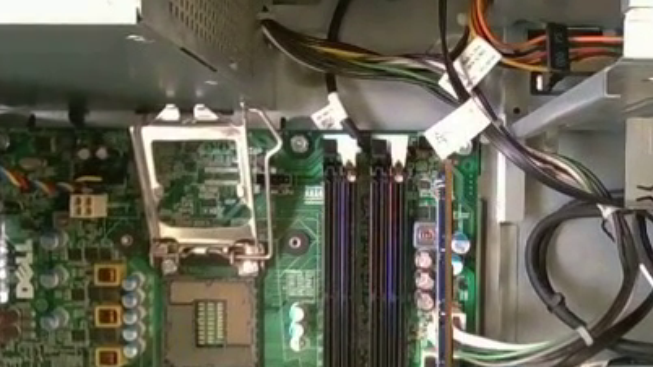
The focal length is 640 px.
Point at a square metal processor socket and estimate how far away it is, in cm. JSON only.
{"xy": [210, 310], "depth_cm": 28.6}
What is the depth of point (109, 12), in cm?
13.9
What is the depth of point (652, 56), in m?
0.138
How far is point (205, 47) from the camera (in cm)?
18.7
